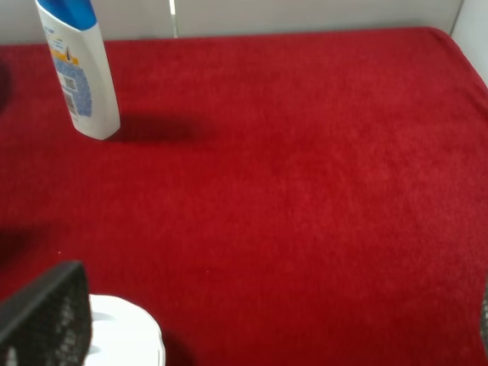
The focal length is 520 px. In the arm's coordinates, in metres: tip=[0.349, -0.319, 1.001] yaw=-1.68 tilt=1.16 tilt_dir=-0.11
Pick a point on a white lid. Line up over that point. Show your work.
White lid: pixel (119, 336)
Where the gripper would land: below the picture
Error right in the picture ~ -0.096 m
Error up in the picture ~ 0.100 m
Picture right, in the arm's axes = (cos(yaw), sin(yaw)) = (cos(-1.68), sin(-1.68)) = (-0.109, -0.994)
Picture up, in the arm's axes = (-sin(yaw), cos(yaw)) = (0.994, -0.109)
Move = error right * picture right + error up * picture up = -0.096 * (-0.109, -0.994) + 0.100 * (0.994, -0.109) = (0.110, 0.085) m
Goal = tip + move = (0.349, -0.319) + (0.110, 0.085) = (0.459, -0.234) m
Length of the move = sqrt(0.110**2 + 0.085**2) = 0.139 m
Lined up before moving (within 0.02 m)? 0.139 >= 0.02, so no
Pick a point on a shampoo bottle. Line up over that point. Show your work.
Shampoo bottle: pixel (75, 55)
Where the gripper would land: below the picture
Error right in the picture ~ -0.159 m
Error up in the picture ~ 0.315 m
Picture right, in the arm's axes = (cos(yaw), sin(yaw)) = (cos(-1.68), sin(-1.68)) = (-0.109, -0.994)
Picture up, in the arm's axes = (-sin(yaw), cos(yaw)) = (0.994, -0.109)
Move = error right * picture right + error up * picture up = -0.159 * (-0.109, -0.994) + 0.315 * (0.994, -0.109) = (0.330, 0.124) m
Goal = tip + move = (0.349, -0.319) + (0.330, 0.124) = (0.679, -0.195) m
Length of the move = sqrt(0.330**2 + 0.124**2) = 0.353 m
Lined up before moving (within 0.02 m)? 0.353 >= 0.02, so no
